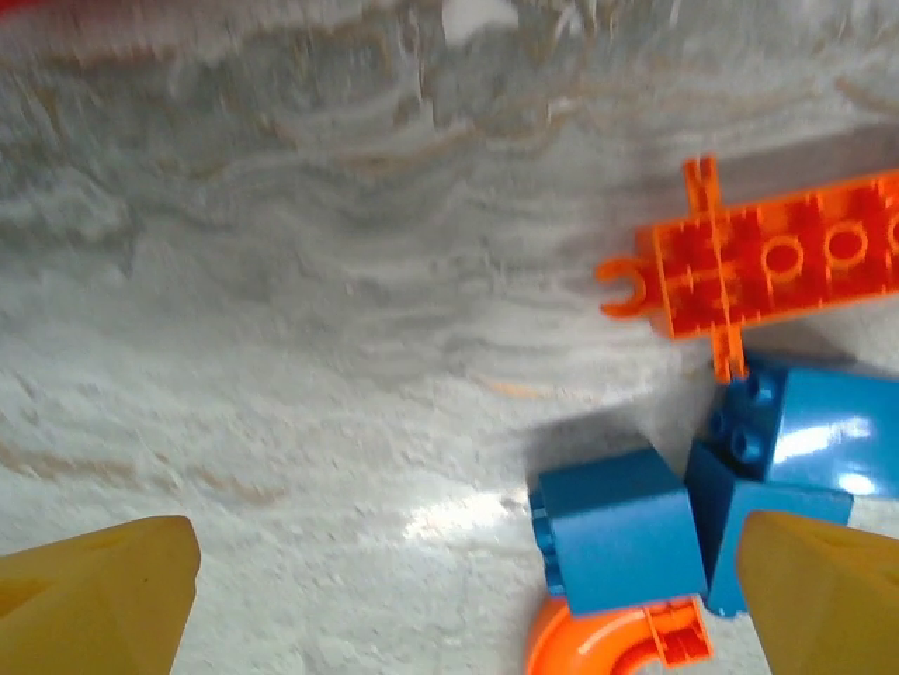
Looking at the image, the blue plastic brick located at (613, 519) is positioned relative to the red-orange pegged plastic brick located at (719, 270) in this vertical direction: down.
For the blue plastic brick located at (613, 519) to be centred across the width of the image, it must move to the left.
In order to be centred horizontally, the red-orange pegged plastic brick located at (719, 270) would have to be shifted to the left.
